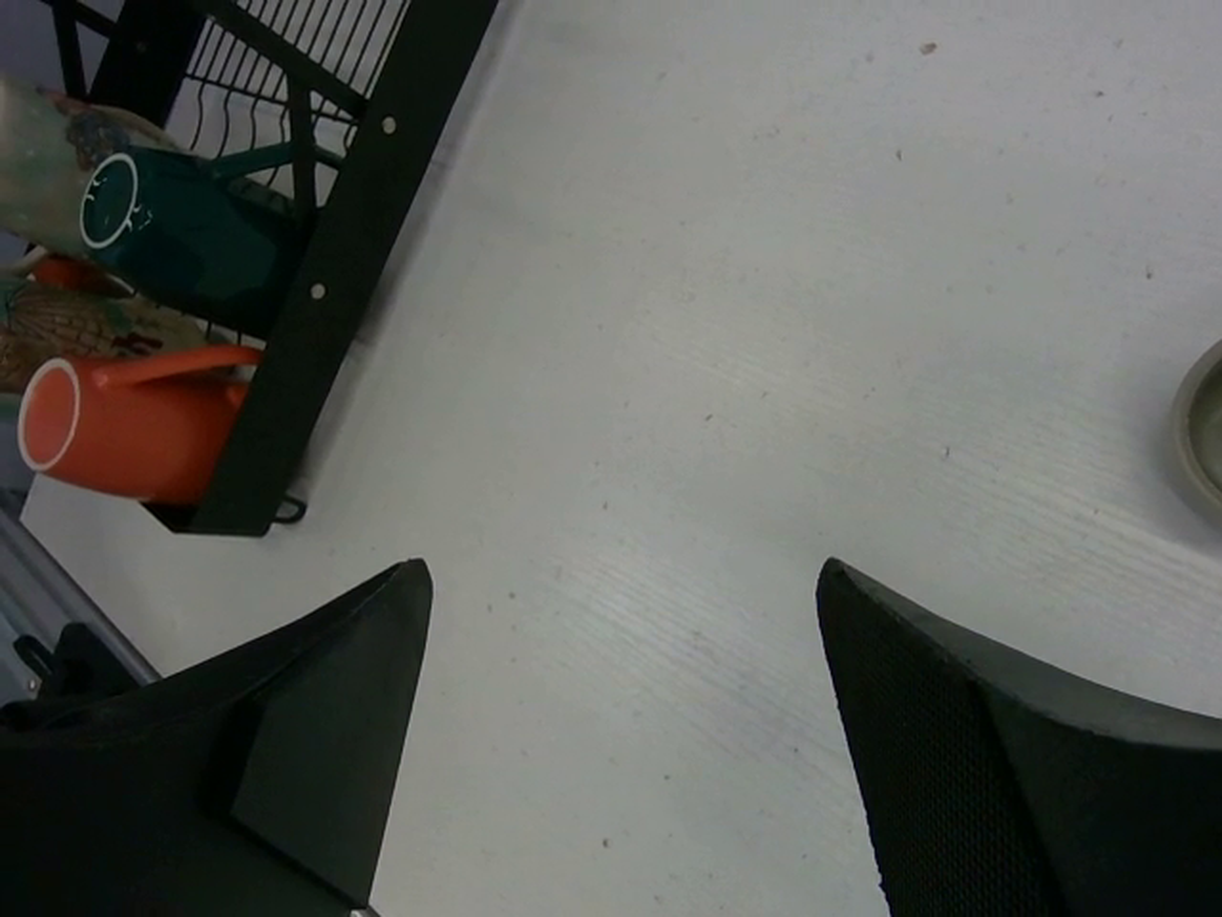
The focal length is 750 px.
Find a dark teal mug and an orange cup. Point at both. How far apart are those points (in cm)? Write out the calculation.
Dark teal mug: at (176, 224), depth ≈ 34.6 cm
Orange cup: at (125, 428), depth ≈ 37.1 cm
Difference in the image plane ≈ 10.2 cm
Depth difference = 37.1 - 34.6 = 2.5 cm
Straight-line distance = √(difference in the image plane² + depth difference²) = √(10.2² + 2.5²) = 10.5 cm
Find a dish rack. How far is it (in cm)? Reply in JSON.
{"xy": [298, 85], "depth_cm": 34.7}
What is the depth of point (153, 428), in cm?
38.1
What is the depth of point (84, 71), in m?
0.507
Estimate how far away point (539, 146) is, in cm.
40.5
